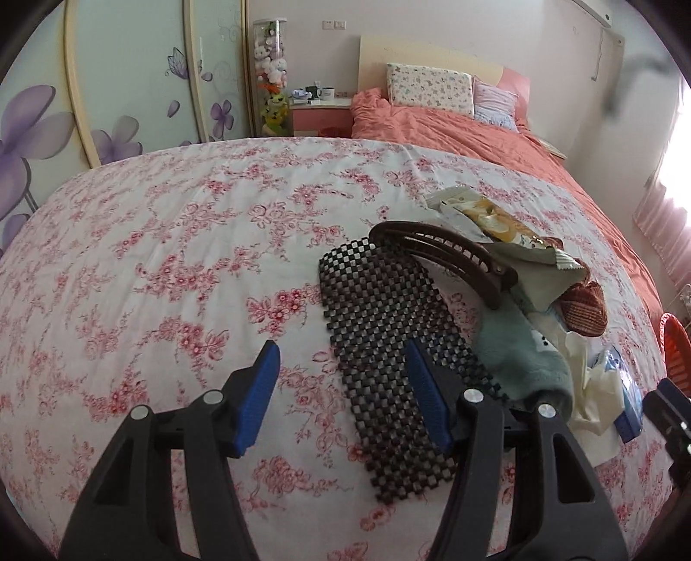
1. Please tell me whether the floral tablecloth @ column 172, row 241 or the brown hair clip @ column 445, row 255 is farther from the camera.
The floral tablecloth.
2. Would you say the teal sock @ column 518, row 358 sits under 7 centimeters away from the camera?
No.
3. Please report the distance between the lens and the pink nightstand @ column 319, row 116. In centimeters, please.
About 155.4 centimeters.
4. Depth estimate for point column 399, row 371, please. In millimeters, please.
About 138 millimeters.
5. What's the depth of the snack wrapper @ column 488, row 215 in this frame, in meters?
About 0.183 meters.
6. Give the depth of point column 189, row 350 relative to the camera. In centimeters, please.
About 13.7 centimeters.
